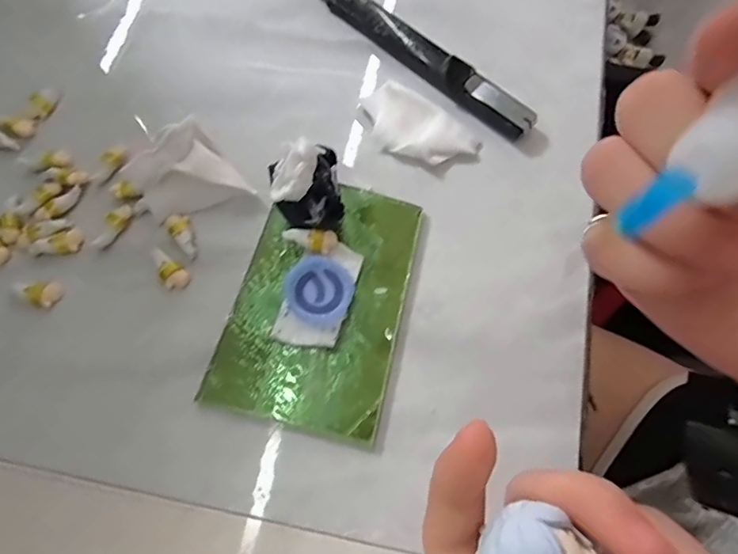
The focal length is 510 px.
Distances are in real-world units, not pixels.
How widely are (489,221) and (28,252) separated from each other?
19.9cm

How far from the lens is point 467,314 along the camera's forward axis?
0.692 ft

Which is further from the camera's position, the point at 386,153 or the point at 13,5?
the point at 13,5

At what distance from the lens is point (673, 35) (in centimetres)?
46.1

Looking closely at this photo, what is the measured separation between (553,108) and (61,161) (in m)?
0.229

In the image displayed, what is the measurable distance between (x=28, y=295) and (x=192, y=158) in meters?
0.086

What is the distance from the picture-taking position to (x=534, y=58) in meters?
0.261

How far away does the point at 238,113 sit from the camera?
0.788ft

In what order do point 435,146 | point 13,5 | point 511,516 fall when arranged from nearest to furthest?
point 511,516, point 435,146, point 13,5

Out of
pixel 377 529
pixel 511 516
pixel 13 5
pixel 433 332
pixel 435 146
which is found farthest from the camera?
pixel 13 5

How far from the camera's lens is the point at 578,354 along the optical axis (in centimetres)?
20.2

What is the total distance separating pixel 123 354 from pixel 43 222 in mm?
67

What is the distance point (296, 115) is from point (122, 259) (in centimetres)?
10.2

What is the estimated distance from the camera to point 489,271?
0.219 metres

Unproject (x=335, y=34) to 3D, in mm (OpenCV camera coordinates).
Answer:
(-17, -124, 259)

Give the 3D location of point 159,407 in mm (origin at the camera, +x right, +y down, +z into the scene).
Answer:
(-82, 51, 197)

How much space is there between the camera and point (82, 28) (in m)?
0.257

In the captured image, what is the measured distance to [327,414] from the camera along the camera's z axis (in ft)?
0.624

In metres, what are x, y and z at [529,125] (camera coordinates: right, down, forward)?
(0.073, -0.069, 0.230)

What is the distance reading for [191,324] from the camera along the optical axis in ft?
0.680

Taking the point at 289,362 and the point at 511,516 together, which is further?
the point at 289,362

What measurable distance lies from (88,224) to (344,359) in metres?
0.125

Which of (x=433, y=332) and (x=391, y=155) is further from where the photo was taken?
(x=391, y=155)
